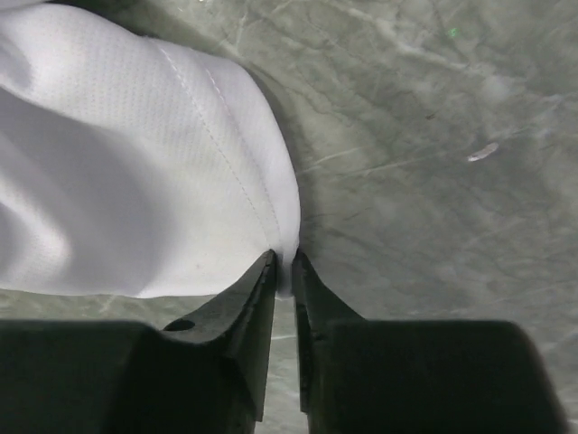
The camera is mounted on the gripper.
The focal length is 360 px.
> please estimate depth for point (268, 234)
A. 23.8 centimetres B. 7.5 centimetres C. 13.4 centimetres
C.
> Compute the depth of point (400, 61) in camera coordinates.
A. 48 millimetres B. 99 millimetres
B.
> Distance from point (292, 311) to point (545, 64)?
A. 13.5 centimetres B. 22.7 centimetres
A.
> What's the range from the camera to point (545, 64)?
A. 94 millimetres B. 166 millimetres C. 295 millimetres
A.
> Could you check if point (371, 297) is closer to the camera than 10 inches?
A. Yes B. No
A.
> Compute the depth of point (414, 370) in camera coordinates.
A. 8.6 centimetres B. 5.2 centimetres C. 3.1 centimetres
C.
